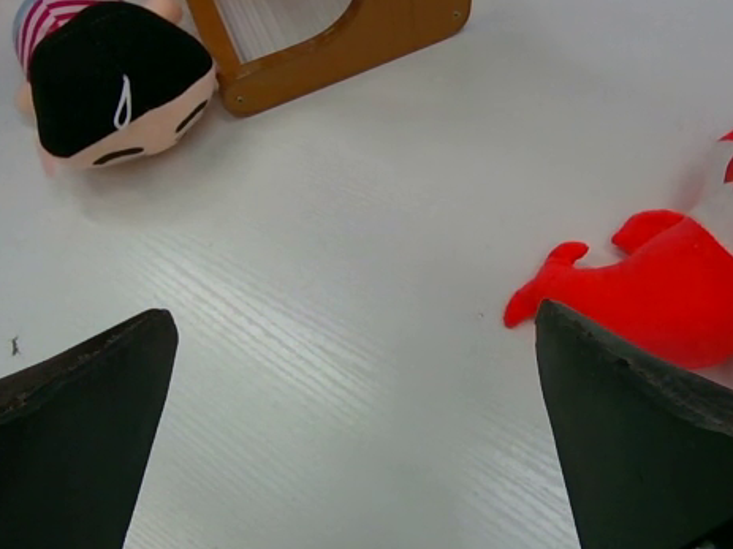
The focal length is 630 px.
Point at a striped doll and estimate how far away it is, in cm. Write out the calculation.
Location: (121, 83)
Edge pixels: (25, 76), (211, 59)
Apparent span = √((211 - 25)² + (76 - 59)²) = 187 px
Real span ≈ 11.2 cm
Distance from the camera = focal length × real span / apparent span = 630 × 11.2 / 187 = 37.7 cm
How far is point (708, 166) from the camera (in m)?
0.350
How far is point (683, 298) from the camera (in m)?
0.308
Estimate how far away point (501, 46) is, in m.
0.459
